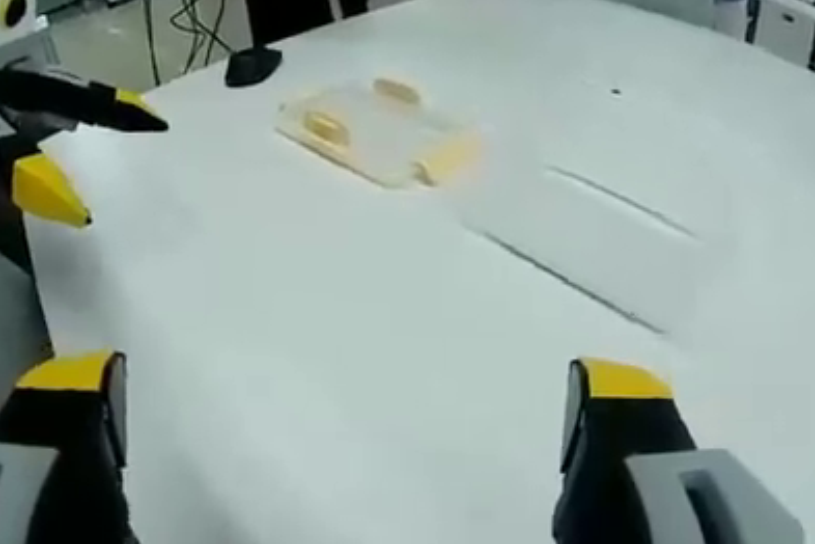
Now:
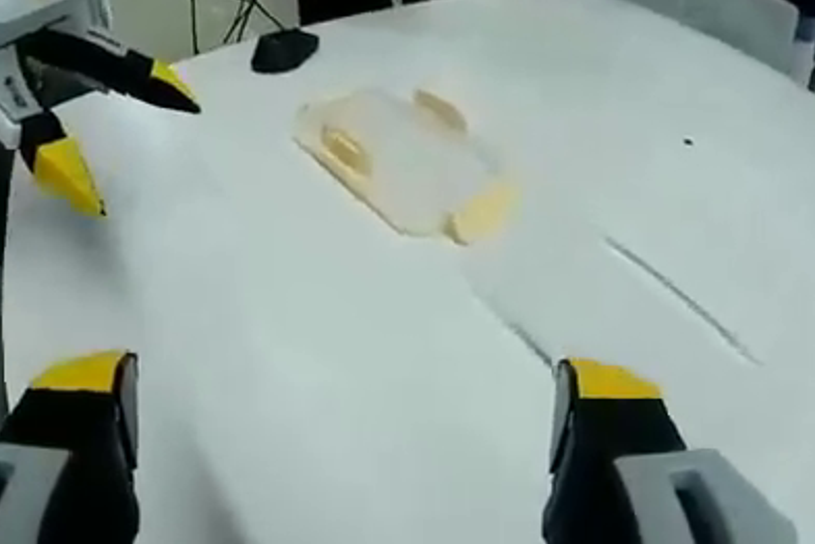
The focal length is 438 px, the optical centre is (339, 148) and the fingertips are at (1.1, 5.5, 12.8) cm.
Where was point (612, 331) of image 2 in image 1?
[573, 234]
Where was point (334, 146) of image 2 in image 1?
[316, 127]
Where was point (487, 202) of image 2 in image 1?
[450, 153]
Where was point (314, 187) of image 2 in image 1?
[299, 165]
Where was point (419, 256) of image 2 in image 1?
[399, 201]
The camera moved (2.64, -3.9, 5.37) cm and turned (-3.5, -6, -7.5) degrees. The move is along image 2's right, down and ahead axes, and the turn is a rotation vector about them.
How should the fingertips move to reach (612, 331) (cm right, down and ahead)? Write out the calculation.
Match in image 1: (573, 234)
Lens distortion: too large to triangulate
Depth by eye ≈ 19.6 cm
Right of the camera ≈ 15.4 cm
Down from the camera ≈ 10.3 cm
From the fingertips = (right, down, depth) - fingertips = (15.4, 10.3, 19.6) - (1.1, 5.5, 12.8) = (14.3, 4.8, 6.8) cm
Between the fingers? no
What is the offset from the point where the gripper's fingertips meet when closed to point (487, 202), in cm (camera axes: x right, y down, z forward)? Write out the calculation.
Match in image 1: (450, 153)
Lens distortion: small
Corrected for the turn = (450, 153) rotated by (3.5, 6, 7.5) degrees = (500, 144)
Disparity in y = 144 - 202 = -58 px
Pixels from centre = 144 - 148 = -4 px
Depth = (focal length · move down - pixels from centre · move ahead) / disparity = (438 · (-3.9) - (-4) · 5.37) / (-58) = (-1708.2 - (-21.48)) / (-58) = -1686.72 / (-58) = 29.1 cm
Right of the camera ≈ 10.3 cm
Down from the camera ≈ 3.8 cm
From the fingertips = (right, down, depth) - fingertips = (10.3, 3.8, 29.1) - (1.1, 5.5, 12.8) = (9.2, -1.7, 16.3) cm
Between the fingers? no
